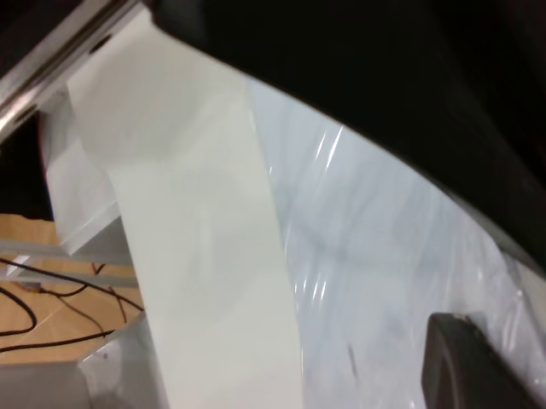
- Quick one: depth of the spot at pixel (x=343, y=326) in cm? Just the number.
= 29.1
- Along the viewing direction, how far away is the spot at pixel (x=136, y=52) in cm? Just the number.
= 45.5
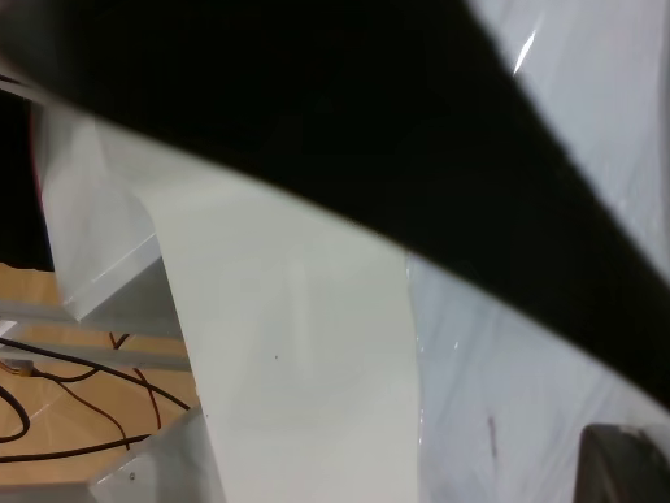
- Quick one: depth of the spot at pixel (x=496, y=338) in cm? Just the number.
= 29.3
- Along the viewing direction, how far away is the spot at pixel (x=264, y=441) in cm? Just the number.
= 36.5
